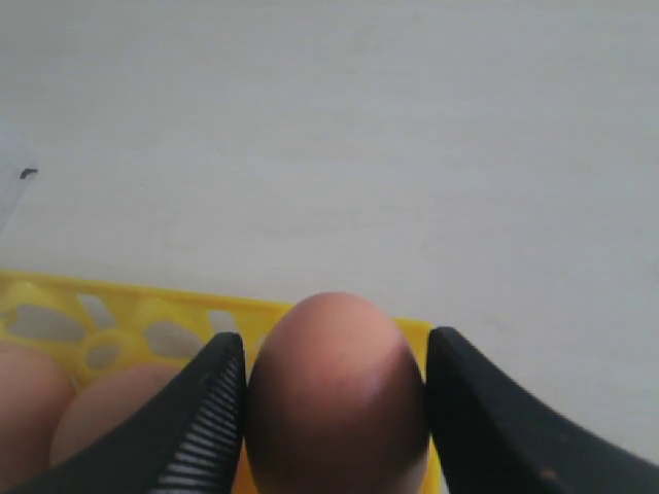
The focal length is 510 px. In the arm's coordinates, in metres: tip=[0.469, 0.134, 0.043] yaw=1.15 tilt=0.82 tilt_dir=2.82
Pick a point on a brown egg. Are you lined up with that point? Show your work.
Brown egg: pixel (335, 426)
Where the gripper would land if lowered straight down: (334, 369)
Offset right in the image ≈ 0.001 m
Offset up in the image ≈ -0.014 m
Image right, in the arm's axes = (cos(yaw), sin(yaw)) = (cos(1.15), sin(1.15)) = (0.408, 0.913)
Image up, in the arm's axes = (-sin(yaw), cos(yaw)) = (-0.913, 0.408)
Move = offset right · image right + offset up · image up = 0.001 · (0.408, 0.913) + (-0.014) · (-0.913, 0.408) = (0.013, -0.005) m
Goal = tip + move = (0.469, 0.134) + (0.013, -0.005) = (0.482, 0.129) m
Length of the move = √(0.013² + (-0.005)²) = 0.014 m
Lined up (within 0.02 m)? 0.014 < 0.02, so yes
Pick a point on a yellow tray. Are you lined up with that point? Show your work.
Yellow tray: pixel (157, 326)
Where the gripper would land if lowered straight down: (334, 369)
Offset right in the image ≈ -0.061 m
Offset up in the image ≈ 0.022 m
Image right, in the arm's axes = (cos(yaw), sin(yaw)) = (cos(1.15), sin(1.15)) = (0.408, 0.913)
Image up, in the arm's axes = (-sin(yaw), cos(yaw)) = (-0.913, 0.408)
Move = offset right · image right + offset up · image up = -0.061 · (0.408, 0.913) + 0.022 · (-0.913, 0.408) = (-0.045, -0.047) m
Goal = tip + move = (0.469, 0.134) + (-0.045, -0.047) = (0.424, 0.087) m
Length of the move = √((-0.045)² + (-0.047)²) = 0.065 m
Lined up (within 0.02 m)? 0.065 ≥ 0.02, so no
